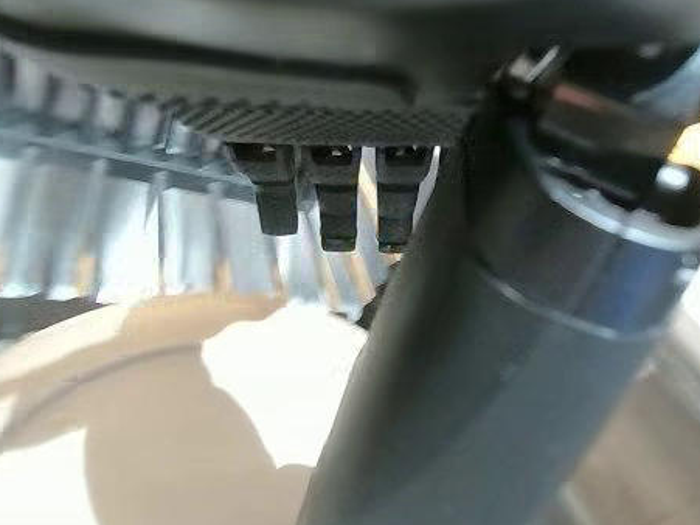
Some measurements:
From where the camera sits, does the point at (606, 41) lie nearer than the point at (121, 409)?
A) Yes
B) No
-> A
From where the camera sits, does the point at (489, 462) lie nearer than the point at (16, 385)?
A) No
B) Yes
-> B
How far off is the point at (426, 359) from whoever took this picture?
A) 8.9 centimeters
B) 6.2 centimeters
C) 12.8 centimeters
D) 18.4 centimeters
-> B
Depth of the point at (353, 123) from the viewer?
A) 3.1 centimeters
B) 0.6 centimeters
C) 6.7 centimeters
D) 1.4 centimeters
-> C
